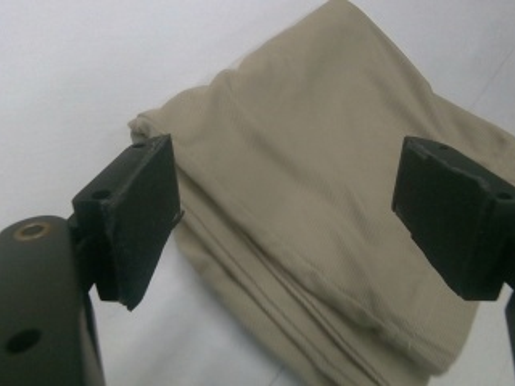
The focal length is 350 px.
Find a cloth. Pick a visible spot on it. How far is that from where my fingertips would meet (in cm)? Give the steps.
Where the fingertips would meet: pixel (277, 178), depth ≈ 10.8 cm
Cloth: pixel (288, 132), depth ≈ 18.6 cm
Forward = object depth - fingertip depth = 18.6 - 10.8 = 7.8 cm
Right of the fingertips ≈ 0.9 cm
Down from the fingertips ≈ -2.8 cm
Distance = sqrt(forward^2 + right^2 + down^2) = sqrt(7.8^2 + 0.9^2 + (-2.8)^2) = 8.3 cm
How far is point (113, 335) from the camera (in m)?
0.155
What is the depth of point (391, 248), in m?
0.170
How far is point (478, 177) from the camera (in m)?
0.081
